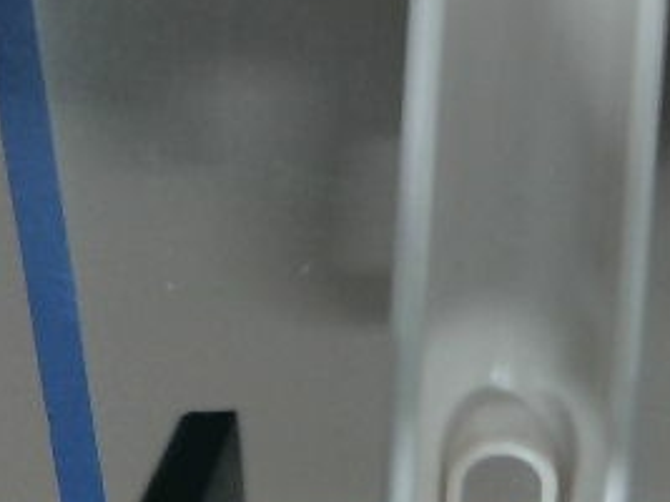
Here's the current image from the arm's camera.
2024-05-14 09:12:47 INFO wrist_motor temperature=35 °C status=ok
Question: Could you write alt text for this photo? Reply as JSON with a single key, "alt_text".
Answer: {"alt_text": "Blurry close-up of a pale, raised-edged object with a rounded end on a grey surface, with a blue strip at the left and a dark shape at the bottom."}

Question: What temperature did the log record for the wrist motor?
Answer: 35 °C

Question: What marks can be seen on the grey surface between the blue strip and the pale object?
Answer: A couple of small pale specks

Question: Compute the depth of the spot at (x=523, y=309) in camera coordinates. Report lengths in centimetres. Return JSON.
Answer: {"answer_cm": 14.3}

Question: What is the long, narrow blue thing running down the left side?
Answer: A strip of blue tape

